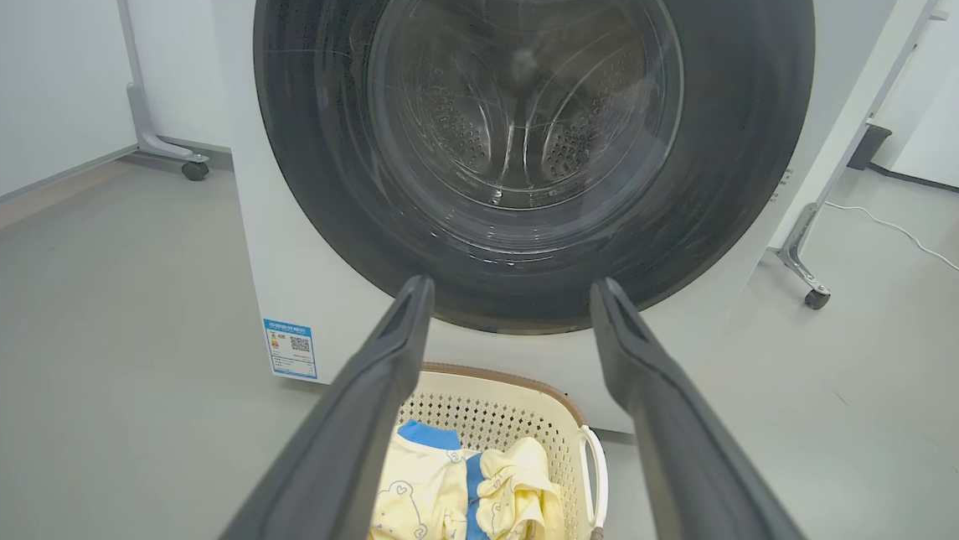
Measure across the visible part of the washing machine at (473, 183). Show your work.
Physical size ≈ 61.5 cm
Edge pixels: (238, 183), (799, 183)
Size in pixels = 799 − 238 = 561 px
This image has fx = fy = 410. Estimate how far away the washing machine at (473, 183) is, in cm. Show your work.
Distance from the camera = focal length × physical size ÷ size in pixels = 410 × 61.5 ÷ 561 = 44.9 cm
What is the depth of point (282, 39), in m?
0.354
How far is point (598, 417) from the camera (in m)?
0.632
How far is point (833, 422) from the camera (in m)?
0.789
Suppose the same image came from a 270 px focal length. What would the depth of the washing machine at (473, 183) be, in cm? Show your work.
Distance from the camera = focal length × physical size ÷ size in pixels = 270 × 61.5 ÷ 561 = 29.6 cm
